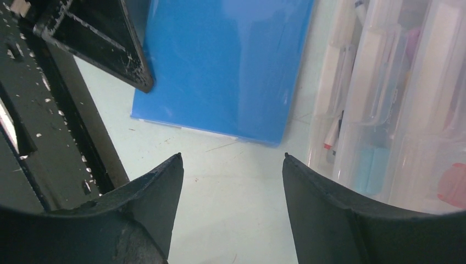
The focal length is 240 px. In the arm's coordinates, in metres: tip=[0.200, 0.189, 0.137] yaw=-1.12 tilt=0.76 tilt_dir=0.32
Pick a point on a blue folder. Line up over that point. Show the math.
Blue folder: pixel (223, 45)
Spot straight below the gripper: (221, 135)
Offset right in the picture ≈ 0.003 m
Offset up in the picture ≈ 0.089 m
Picture right, in the arm's axes = (cos(yaw), sin(yaw)) = (cos(-1.12), sin(-1.12)) = (0.436, -0.900)
Picture up, in the arm's axes = (-sin(yaw), cos(yaw)) = (0.900, 0.436)
Move = offset right × picture right + offset up × picture up = 0.003 × (0.436, -0.900) + 0.089 × (0.900, 0.436) = (0.081, 0.036) m
Target = tip + move = (0.200, 0.189) + (0.081, 0.036) = (0.281, 0.225) m
Distance to move = √(0.081² + 0.036²) = 0.089 m
Lined up before the move (within 0.02 m)? 0.089 ≥ 0.02, so no
